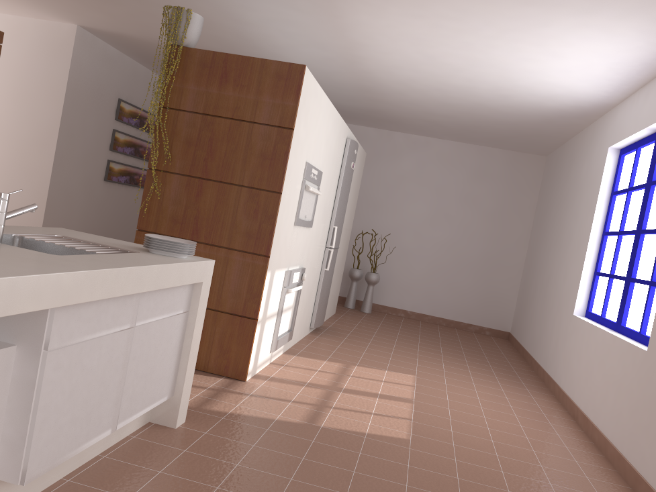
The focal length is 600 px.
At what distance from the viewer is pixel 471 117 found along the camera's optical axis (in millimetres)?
6482

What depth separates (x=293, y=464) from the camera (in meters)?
2.62

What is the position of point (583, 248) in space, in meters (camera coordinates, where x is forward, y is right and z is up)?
(5.12, 2.20, -0.02)

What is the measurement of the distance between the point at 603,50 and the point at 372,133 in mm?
4637

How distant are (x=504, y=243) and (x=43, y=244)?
667 centimetres

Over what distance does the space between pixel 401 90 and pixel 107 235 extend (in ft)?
12.5

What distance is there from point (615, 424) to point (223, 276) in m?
2.55

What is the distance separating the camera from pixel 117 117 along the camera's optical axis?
674 centimetres

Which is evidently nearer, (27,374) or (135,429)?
(27,374)

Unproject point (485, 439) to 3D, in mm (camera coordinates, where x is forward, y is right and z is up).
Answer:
(3494, 923, -1139)

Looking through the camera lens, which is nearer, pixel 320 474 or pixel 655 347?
pixel 320 474

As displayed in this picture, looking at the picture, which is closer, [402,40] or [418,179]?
[402,40]

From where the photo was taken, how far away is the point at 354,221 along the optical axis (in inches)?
329

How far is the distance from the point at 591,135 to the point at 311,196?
2.95m

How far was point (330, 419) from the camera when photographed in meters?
3.33

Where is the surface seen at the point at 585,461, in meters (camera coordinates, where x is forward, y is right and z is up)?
(3.46, 1.50, -1.25)

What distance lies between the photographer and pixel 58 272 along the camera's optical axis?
64.5 inches

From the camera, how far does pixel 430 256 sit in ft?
26.9

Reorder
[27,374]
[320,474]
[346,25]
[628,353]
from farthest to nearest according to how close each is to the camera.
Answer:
1. [346,25]
2. [628,353]
3. [320,474]
4. [27,374]

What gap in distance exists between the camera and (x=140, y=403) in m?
2.42

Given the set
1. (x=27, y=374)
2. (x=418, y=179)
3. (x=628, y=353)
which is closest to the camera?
(x=27, y=374)

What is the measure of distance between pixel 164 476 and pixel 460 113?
5.11 meters

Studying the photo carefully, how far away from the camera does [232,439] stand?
2.77 metres
